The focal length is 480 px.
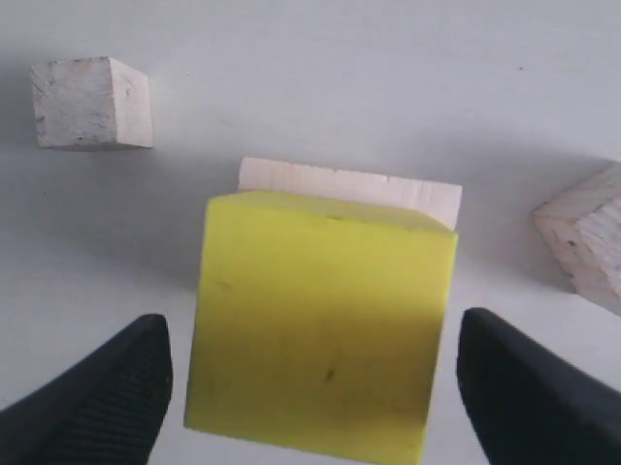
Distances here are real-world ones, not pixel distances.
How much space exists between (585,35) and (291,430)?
0.227 metres

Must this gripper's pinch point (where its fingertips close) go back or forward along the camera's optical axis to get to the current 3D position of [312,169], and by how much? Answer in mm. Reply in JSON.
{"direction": "forward", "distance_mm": 52}

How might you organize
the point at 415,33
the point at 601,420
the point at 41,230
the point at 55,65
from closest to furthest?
1. the point at 601,420
2. the point at 55,65
3. the point at 415,33
4. the point at 41,230

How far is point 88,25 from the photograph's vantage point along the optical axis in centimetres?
25.7

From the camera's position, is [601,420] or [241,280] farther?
[241,280]

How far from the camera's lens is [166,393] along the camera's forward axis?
4.58 inches

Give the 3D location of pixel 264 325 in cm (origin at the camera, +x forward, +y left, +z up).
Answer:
(11.5, 1.1, -2.7)

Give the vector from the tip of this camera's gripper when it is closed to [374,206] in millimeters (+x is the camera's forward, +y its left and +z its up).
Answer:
(41, -21, 36)

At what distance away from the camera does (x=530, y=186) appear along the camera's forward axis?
0.792 feet

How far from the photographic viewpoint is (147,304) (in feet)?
0.882

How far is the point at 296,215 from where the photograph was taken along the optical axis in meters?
0.113

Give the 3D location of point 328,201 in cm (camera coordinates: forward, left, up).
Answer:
(15.3, -0.6, 0.4)

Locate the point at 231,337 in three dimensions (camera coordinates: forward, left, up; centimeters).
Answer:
(11.6, 1.9, -3.0)

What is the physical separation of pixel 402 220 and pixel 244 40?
0.165 m

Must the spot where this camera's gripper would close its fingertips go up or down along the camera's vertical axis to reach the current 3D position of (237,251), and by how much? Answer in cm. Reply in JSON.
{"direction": "up", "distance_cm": 2.5}

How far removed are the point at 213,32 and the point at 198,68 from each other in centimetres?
2.0

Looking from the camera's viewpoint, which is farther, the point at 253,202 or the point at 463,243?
the point at 463,243

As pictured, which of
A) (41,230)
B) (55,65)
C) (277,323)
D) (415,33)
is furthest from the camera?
(41,230)

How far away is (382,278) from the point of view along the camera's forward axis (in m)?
0.112

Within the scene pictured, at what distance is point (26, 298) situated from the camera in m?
0.276

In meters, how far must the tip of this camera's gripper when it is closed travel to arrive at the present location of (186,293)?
0.161

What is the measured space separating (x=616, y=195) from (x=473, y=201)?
0.211ft

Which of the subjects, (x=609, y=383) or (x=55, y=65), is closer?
(x=55, y=65)

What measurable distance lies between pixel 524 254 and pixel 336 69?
5.30 inches

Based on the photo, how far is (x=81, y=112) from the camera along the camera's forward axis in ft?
0.719

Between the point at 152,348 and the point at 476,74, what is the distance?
8.00 inches

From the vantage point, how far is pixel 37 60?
26.2 centimetres
